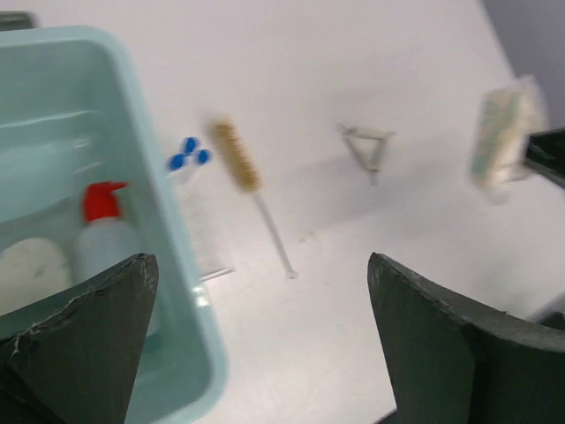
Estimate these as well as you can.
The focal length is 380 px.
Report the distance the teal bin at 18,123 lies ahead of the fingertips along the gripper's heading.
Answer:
Roughly 20.5 cm.
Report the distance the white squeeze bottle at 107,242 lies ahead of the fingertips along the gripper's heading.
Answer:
Roughly 12.0 cm.
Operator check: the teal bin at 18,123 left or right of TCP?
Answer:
That's left.
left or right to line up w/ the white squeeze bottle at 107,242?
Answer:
Left, no doubt.
